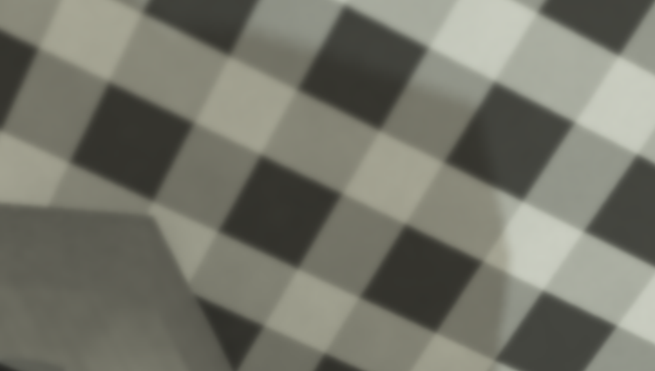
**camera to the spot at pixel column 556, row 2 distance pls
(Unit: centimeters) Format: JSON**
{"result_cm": 11.3}

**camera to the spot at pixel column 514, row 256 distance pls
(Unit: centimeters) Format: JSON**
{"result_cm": 12.2}

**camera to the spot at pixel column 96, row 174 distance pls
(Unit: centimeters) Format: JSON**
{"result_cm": 11.3}

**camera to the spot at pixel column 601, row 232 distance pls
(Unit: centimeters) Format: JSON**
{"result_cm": 12.3}

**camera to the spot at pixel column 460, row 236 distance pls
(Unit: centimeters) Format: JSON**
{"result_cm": 12.1}

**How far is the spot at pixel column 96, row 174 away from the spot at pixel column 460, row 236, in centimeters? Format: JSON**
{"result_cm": 4.0}

